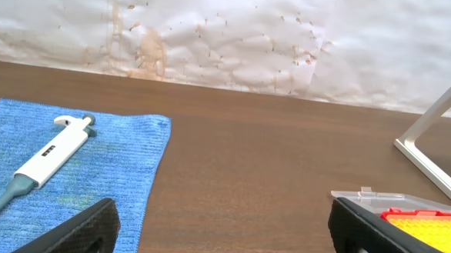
Seen from the wrist camera, the blue cloth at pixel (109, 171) is offset from the fingertips by 6.1 in to the left.
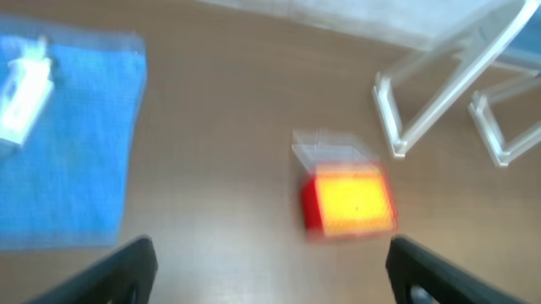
Seen from the wrist camera, the blue cloth at pixel (62, 176) is offset from the fingertips by 10.6 in to the left.
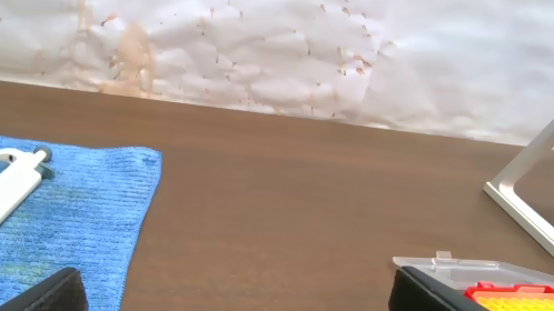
Seen from the wrist camera, the blue cloth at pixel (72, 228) is offset from the fingertips by 6.1 in to the left.
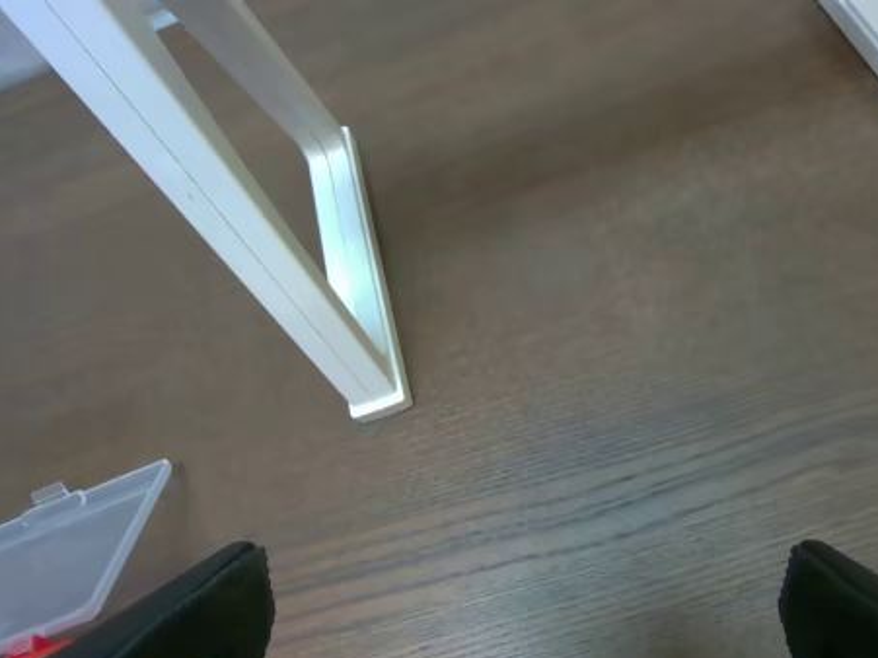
Seen from the wrist camera, the white stand at pixel (92, 36) is offset from the fingertips by 4.1 in to the left.
